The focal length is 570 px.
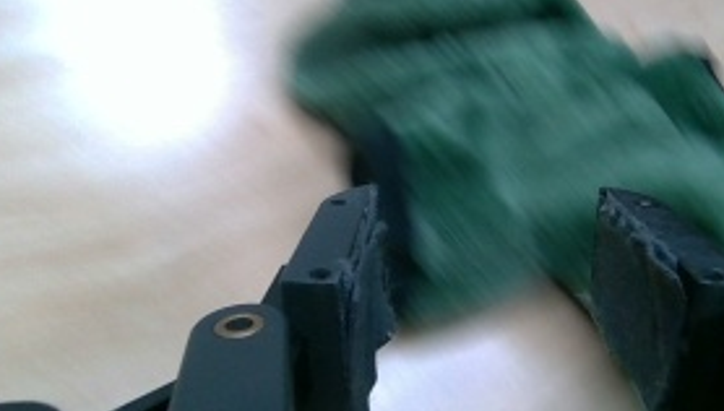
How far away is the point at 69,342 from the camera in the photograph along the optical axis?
0.136 metres

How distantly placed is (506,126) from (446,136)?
0.086ft

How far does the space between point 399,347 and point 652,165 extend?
0.321 feet

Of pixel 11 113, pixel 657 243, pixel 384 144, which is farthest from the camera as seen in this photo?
pixel 11 113

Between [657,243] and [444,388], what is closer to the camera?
[657,243]

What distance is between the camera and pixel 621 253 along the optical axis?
90 mm

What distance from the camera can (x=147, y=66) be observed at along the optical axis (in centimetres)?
20.0

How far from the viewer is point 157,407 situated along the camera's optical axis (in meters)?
0.072

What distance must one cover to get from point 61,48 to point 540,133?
158 mm

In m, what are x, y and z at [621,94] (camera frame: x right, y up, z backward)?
(0.091, 0.039, -0.190)

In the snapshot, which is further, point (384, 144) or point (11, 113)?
point (11, 113)

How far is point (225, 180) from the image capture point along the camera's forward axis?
0.174 meters

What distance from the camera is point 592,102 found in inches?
7.28

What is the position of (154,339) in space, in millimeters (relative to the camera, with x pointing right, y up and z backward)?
(-48, -32, -139)

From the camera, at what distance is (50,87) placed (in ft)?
0.611

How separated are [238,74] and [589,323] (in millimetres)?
144

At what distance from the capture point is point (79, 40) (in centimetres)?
20.2

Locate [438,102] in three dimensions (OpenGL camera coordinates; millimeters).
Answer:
(24, 32, -176)

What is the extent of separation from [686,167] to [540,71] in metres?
0.058

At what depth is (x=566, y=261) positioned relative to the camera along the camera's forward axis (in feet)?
0.518

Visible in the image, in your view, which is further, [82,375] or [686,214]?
[686,214]

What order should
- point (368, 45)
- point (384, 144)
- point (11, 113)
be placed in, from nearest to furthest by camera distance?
point (384, 144), point (11, 113), point (368, 45)
